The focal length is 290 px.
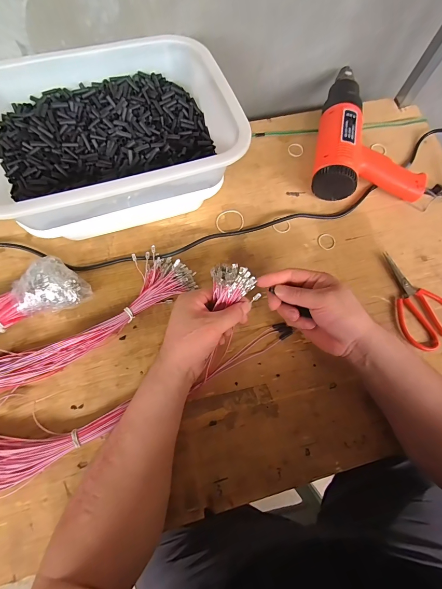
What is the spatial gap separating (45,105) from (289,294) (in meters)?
0.410

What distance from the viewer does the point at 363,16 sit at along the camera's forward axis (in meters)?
0.528

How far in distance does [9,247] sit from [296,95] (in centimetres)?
61.4

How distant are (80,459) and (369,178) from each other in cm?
62.2

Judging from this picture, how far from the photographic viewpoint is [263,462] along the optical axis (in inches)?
15.27

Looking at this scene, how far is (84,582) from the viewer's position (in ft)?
0.908

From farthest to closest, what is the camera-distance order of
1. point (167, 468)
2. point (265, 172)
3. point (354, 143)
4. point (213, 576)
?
point (265, 172)
point (354, 143)
point (213, 576)
point (167, 468)

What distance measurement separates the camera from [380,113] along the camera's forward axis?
0.616 meters

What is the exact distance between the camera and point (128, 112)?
1.344ft

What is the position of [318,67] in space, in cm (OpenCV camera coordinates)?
(19.2, -44.9, 58.1)

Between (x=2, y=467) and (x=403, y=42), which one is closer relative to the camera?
(x=2, y=467)

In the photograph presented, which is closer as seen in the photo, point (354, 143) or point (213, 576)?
point (213, 576)

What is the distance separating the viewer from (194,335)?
33.9 cm

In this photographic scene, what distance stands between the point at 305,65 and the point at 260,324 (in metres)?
0.513

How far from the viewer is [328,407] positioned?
41.3 centimetres

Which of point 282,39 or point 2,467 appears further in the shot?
point 282,39

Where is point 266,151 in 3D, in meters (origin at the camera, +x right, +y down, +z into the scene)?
(0.086, -0.268, 0.549)

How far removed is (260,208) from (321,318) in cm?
24.1

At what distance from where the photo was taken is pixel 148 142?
1.260 ft

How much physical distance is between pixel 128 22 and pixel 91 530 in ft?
2.122

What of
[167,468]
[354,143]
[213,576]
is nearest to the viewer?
[167,468]

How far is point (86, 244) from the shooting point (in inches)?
18.71

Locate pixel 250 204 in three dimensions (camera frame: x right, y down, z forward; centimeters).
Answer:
(5.2, -15.7, 51.2)
